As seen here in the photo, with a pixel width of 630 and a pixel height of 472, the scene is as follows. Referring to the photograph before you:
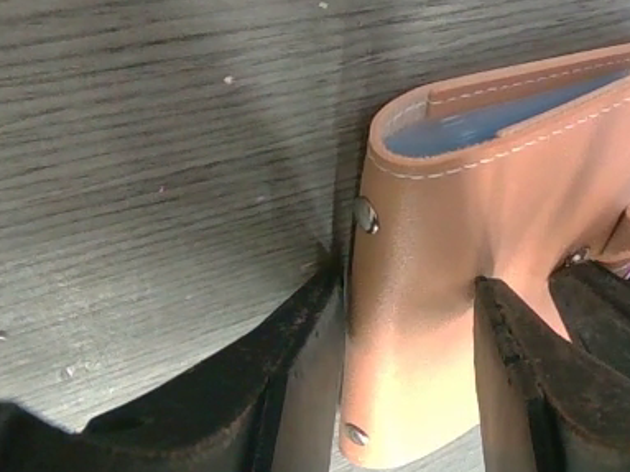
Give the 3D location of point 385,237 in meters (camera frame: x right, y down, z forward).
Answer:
(0.013, 0.000, 0.129)

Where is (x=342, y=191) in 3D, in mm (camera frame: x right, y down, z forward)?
(6, -8, 133)

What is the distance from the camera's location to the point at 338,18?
0.105 m

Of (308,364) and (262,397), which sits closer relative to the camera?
(262,397)

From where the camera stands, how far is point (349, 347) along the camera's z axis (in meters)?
0.160

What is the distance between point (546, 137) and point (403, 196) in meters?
0.027

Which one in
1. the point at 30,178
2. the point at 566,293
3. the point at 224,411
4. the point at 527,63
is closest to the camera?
the point at 224,411

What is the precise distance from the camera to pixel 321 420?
124mm

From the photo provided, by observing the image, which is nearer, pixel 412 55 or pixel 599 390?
pixel 599 390

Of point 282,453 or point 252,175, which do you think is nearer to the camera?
point 282,453

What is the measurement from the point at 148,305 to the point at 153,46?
0.170 feet

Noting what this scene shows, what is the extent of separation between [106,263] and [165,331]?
2.3 cm

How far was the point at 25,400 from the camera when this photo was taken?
5.32 inches

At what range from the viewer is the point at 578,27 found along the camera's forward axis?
129mm

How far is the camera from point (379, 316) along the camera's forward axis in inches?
5.72

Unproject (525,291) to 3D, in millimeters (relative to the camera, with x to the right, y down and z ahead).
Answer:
(47, 13, 155)

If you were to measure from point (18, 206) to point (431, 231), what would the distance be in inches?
2.56

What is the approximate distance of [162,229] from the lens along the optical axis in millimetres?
120

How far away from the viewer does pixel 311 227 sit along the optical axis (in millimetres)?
136

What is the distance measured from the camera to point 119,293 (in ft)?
0.415

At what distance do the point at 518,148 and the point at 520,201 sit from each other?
0.015 m

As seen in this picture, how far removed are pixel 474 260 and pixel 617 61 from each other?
51mm

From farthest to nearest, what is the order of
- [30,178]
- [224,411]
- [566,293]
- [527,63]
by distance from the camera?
[566,293] > [527,63] > [30,178] > [224,411]
